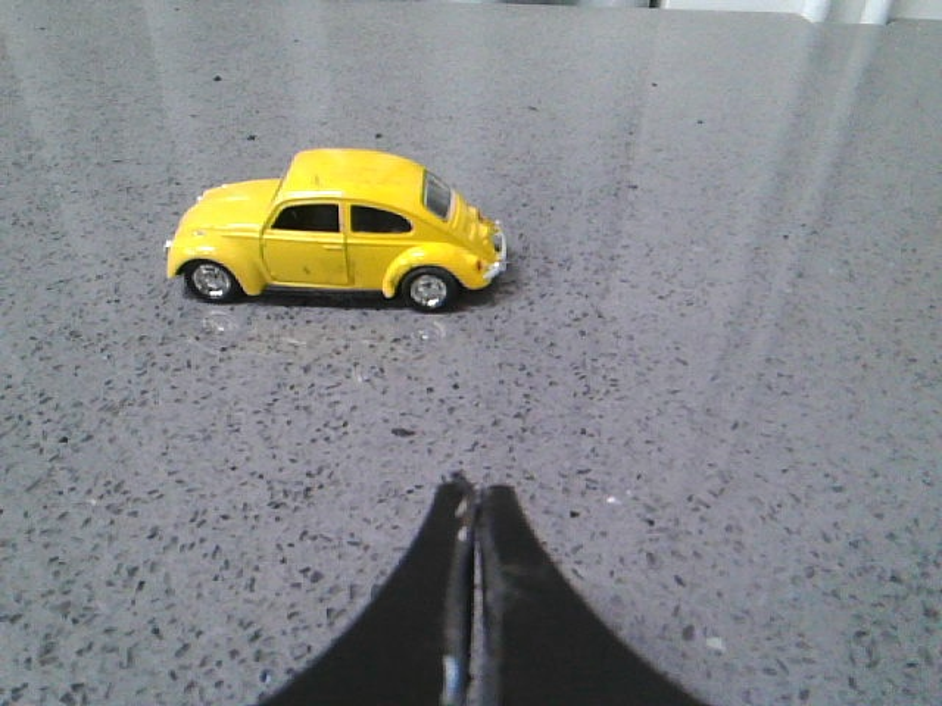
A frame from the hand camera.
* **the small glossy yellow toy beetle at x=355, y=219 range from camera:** 22.0 centimeters
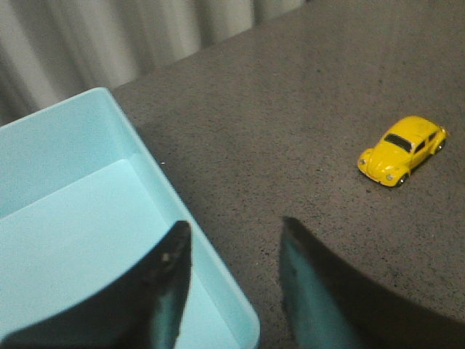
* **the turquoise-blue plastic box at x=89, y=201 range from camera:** 40.4 centimeters
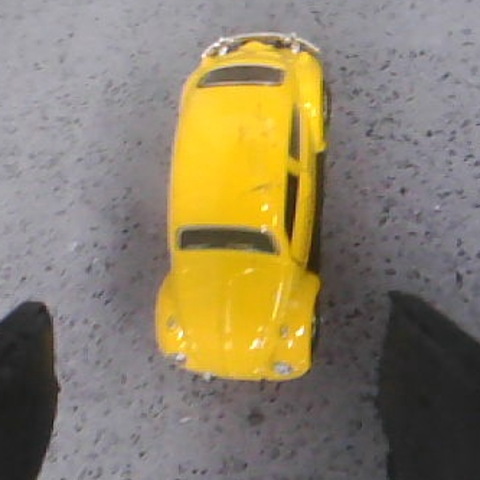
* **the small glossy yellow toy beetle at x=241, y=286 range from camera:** 19.9 centimeters
